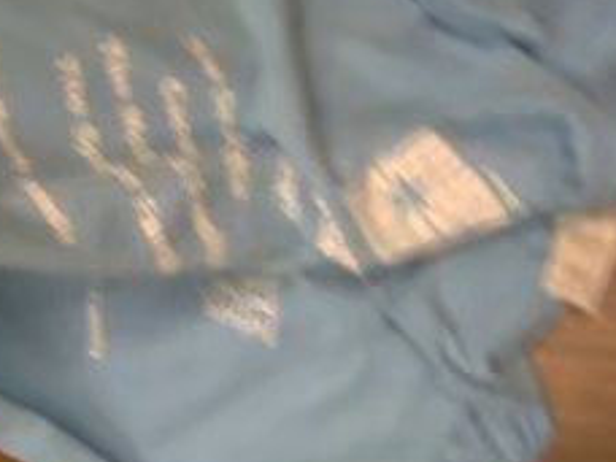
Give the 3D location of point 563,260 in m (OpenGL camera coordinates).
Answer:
(0.098, -0.012, -0.388)

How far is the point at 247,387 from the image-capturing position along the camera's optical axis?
39.8cm

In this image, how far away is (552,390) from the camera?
38.0cm

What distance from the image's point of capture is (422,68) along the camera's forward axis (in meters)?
0.389

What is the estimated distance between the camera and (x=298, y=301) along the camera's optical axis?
40.1 centimetres

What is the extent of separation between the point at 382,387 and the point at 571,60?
5.97 inches

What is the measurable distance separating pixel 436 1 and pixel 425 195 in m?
0.085

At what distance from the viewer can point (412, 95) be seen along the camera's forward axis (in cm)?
38.6

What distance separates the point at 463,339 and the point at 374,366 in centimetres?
3.7

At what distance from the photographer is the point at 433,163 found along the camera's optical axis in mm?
375

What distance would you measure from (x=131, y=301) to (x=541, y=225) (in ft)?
0.590

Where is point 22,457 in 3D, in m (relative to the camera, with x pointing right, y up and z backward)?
(-0.136, -0.111, -0.406)

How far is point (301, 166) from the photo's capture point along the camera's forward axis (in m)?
0.373

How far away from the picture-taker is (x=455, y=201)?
37.2cm

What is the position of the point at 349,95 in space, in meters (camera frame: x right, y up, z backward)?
(0.015, 0.057, -0.386)

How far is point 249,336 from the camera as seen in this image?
40.2 centimetres
